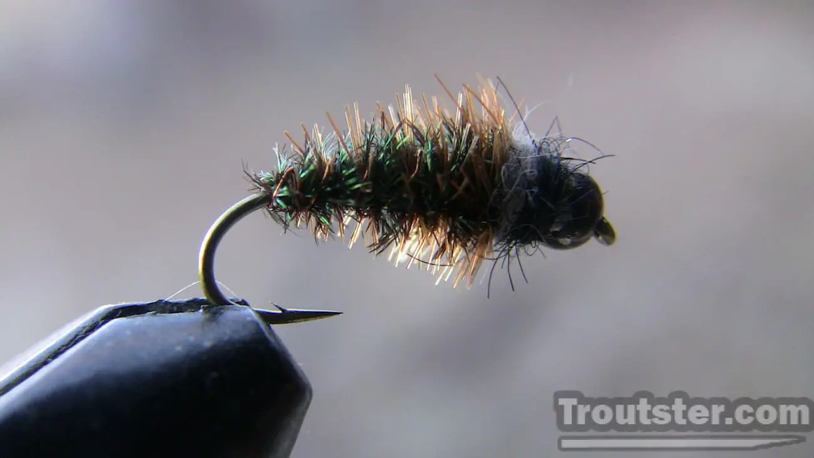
Question: Measure longest side of the artificial fly lure at pixel column 431, row 187. (Unit: cm) Answer in a sentence.
Answer: Along its longest axis, the artificial fly lure at pixel column 431, row 187 measures 1.4 centimeters.

Question: What does the artificial fly lure at pixel column 431, row 187 measure across (cm)? Answer in a sentence.
Answer: A gripper closing on the artificial fly lure at pixel column 431, row 187 needs an opening of about 0.7 centimeters.

